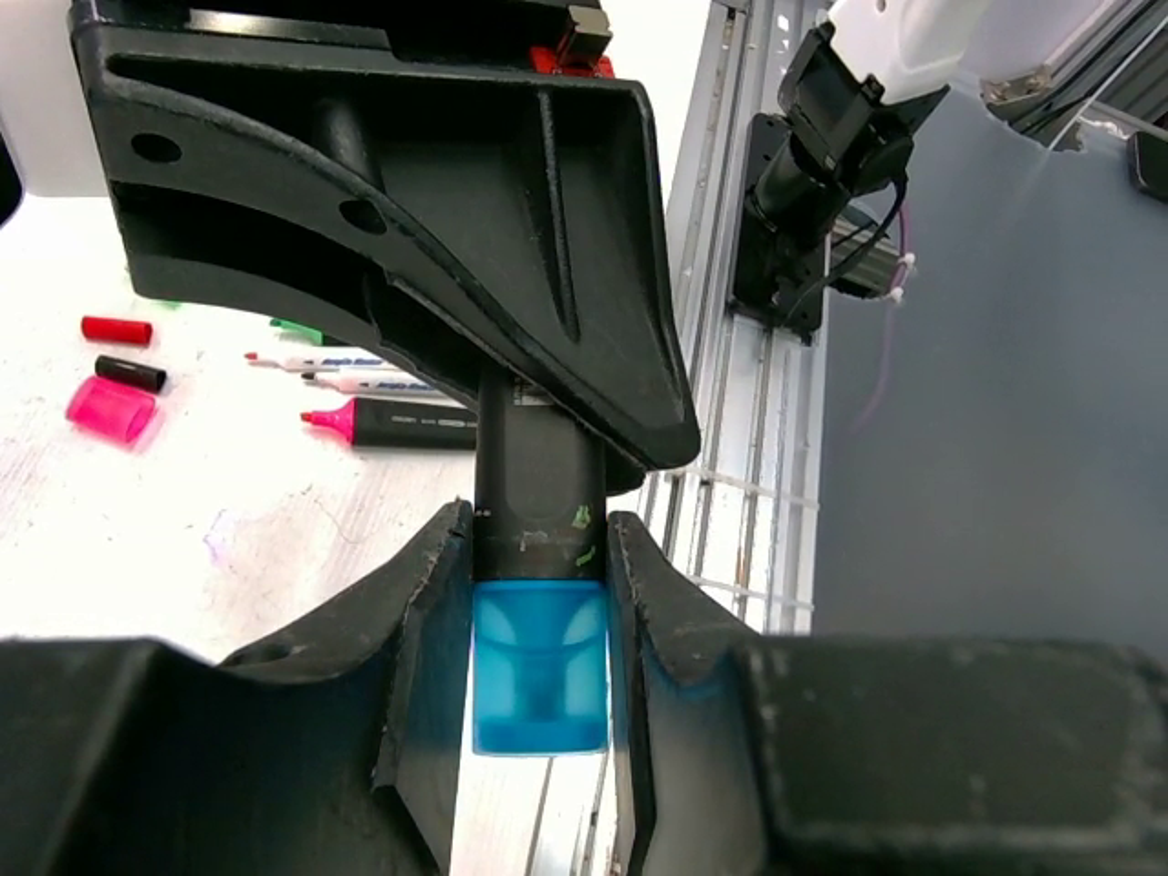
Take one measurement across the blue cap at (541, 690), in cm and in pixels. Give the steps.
True size ≈ 3.1 cm
Edges: (541, 581), (541, 754)
Size in pixels = 754 − 581 = 173 px
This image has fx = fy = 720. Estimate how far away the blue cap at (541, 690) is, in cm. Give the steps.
Distance from the camera = focal length × true size / size in pixels = 720 × 3.1 / 173 = 12.9 cm
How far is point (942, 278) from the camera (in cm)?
56.9
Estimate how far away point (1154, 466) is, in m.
0.548
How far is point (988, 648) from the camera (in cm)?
3.5
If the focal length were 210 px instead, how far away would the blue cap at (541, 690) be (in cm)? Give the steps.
Distance from the camera = focal length × true size / size in pixels = 210 × 3.1 / 173 = 3.8 cm
